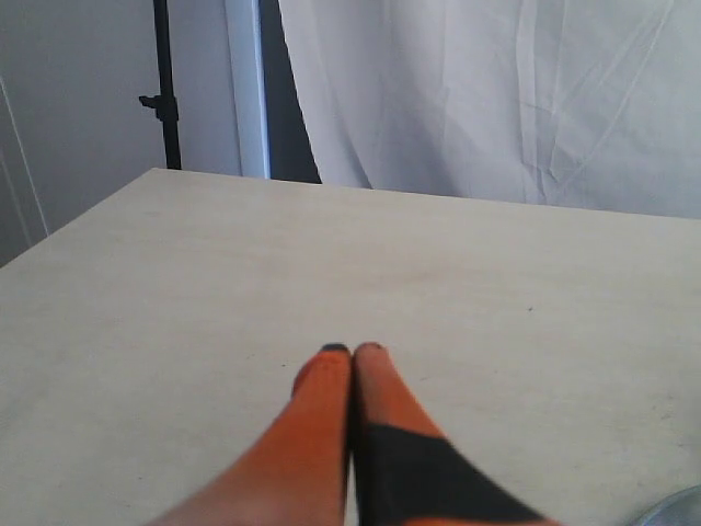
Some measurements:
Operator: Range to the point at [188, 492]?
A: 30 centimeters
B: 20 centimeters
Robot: A
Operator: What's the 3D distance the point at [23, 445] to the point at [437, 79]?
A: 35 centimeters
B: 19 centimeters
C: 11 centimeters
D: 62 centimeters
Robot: D
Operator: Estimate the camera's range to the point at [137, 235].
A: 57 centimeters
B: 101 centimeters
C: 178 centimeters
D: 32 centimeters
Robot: A
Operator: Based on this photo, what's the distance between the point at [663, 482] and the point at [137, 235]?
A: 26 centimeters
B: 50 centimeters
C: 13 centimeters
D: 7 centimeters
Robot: B
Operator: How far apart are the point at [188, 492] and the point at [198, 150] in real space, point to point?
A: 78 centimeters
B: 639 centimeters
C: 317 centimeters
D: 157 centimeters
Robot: A
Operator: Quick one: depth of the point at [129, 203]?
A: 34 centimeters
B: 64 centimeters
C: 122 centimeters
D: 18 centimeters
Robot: B
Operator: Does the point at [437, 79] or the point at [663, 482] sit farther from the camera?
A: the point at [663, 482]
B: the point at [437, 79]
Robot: B
